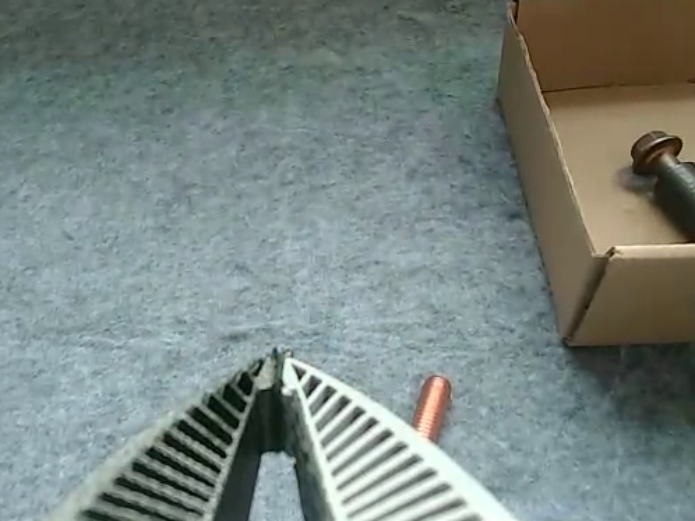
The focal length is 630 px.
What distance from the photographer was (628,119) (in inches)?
11.82

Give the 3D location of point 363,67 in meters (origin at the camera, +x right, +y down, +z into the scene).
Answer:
(0.009, -0.104, 0.344)

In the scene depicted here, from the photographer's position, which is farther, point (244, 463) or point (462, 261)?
point (462, 261)

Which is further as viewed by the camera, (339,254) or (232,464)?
(339,254)

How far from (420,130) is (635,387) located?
0.502 feet

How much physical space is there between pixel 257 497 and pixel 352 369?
0.055 meters

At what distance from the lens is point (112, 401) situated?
0.741 ft

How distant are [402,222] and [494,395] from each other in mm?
86

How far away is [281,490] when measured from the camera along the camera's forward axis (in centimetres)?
20.3

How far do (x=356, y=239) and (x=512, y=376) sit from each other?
8.5 cm

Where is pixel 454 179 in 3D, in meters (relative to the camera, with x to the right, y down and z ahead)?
(0.048, -0.037, 0.287)

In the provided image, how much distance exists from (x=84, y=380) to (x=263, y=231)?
9.5cm

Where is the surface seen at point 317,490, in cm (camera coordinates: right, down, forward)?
(-0.5, 3.6, 9.7)

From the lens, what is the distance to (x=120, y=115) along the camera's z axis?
0.332 m

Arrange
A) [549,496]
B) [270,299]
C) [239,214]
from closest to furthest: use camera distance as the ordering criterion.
[549,496], [270,299], [239,214]

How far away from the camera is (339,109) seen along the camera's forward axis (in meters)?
0.323

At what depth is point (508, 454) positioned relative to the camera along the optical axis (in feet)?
0.678

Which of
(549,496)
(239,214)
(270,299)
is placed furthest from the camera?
(239,214)

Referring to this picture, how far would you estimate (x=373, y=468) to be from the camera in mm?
96

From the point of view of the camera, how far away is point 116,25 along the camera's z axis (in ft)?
1.273

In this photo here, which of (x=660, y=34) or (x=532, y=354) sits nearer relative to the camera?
(x=532, y=354)

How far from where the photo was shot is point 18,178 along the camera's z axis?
0.307 m

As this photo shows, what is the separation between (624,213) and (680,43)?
0.310 feet
